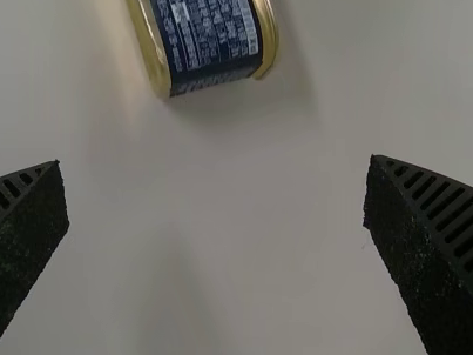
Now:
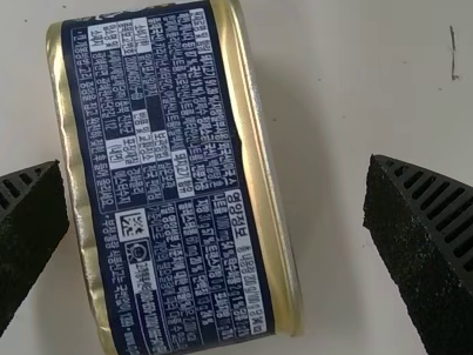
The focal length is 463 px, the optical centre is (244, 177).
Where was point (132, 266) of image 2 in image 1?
[172, 5]
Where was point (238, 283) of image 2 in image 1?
[239, 16]
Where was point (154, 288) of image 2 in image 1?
[188, 19]
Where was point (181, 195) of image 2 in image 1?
out of view
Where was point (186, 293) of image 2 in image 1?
[207, 22]
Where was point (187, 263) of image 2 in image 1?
[206, 3]
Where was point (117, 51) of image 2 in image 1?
out of view
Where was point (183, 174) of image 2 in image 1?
out of view
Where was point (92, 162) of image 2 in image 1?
out of view
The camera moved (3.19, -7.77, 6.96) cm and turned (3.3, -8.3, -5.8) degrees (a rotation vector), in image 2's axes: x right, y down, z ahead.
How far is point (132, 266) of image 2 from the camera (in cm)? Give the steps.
Match in image 1: (172, 5)
Lens distortion: small
Corrected for the turn = (172, 5) rotated by (-3.3, 8.3, 5.8) degrees = (256, 33)
Disparity in y = 33 - 266 = -233 px
Pixels from centre = 33 - 177 = -144 px
Depth = (focal length * move down - pixels from centre * move ahead) / disparity = (463 * (-7.77) - (-144) * 6.96) / (-233) = (-3597.51 - (-1002.24)) / (-233) = -2595.27 / (-233) = 11.1 cm
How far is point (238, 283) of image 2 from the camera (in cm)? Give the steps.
Match in image 1: (239, 16)
Lens distortion: small
Corrected for the turn = (239, 16) rotated by (-3.3, 8.3, 5.8) degrees = (321, 47)
Disparity in y = 47 - 283 = -236 px
Pixels from centre = 47 - 177 = -130 px
Depth = (focal length * move down - pixels from centre * move ahead) / disparity = (463 * (-7.77) - (-130) * 6.96) / (-236) = (-3597.51 - (-904.8)) / (-236) = -2692.71 / (-236) = 11.4 cm
